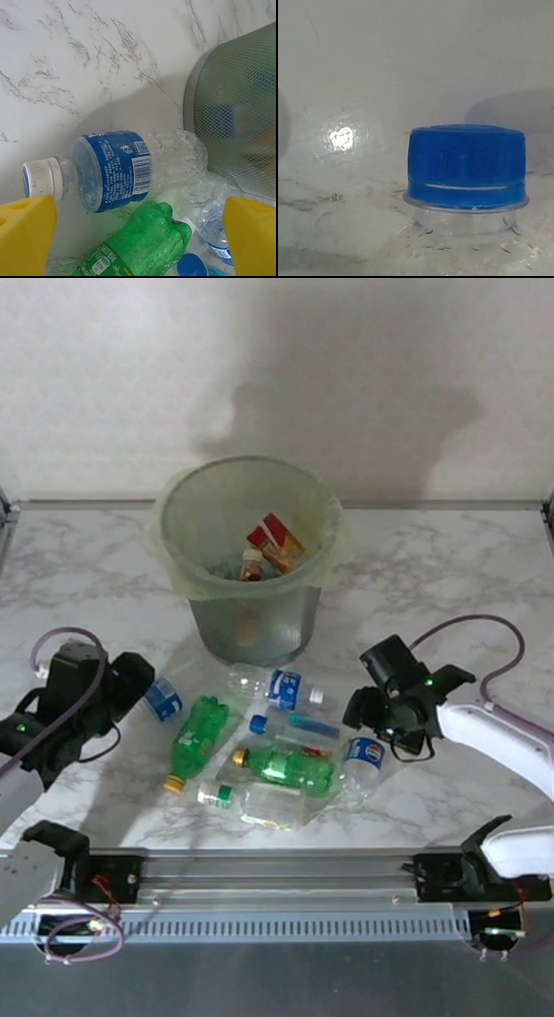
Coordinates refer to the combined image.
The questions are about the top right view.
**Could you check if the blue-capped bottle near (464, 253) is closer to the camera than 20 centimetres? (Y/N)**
Y

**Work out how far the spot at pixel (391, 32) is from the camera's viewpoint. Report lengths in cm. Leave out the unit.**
12.4

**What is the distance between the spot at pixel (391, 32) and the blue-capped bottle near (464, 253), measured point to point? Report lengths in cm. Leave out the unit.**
6.9

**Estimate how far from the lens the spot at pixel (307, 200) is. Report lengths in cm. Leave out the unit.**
14.7

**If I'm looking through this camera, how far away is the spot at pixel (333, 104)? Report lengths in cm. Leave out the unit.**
13.6

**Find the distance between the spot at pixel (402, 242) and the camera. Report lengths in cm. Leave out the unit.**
13.6

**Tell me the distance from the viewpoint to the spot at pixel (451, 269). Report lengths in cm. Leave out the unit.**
9.4

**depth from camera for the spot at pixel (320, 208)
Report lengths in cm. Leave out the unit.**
14.6

